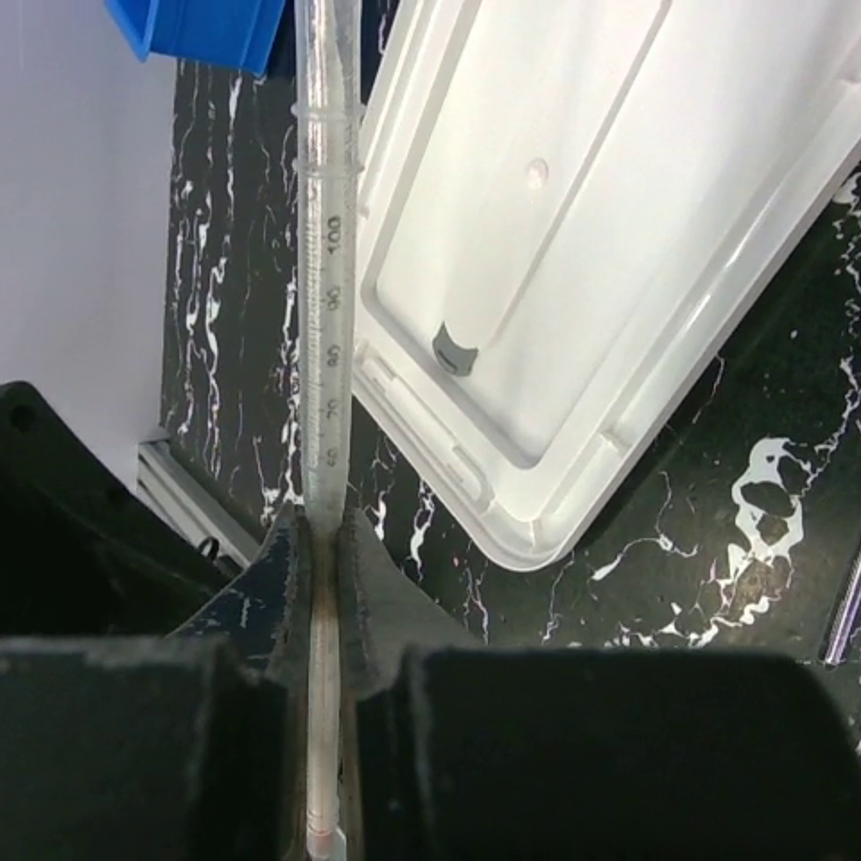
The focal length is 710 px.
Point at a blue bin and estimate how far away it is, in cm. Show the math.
Location: (232, 34)
Opposite edges: (126, 37), (275, 37)
Size in pixels = 275 - 126 = 149 px
Real size: about 9.3 cm
Depth = focal length * real size / size in pixels = 710 * 9.3 / 149 = 44.3 cm
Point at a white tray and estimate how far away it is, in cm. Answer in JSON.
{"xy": [594, 174], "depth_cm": 27.5}
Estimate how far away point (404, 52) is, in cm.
33.8
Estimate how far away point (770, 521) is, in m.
0.24
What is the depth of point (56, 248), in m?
0.63
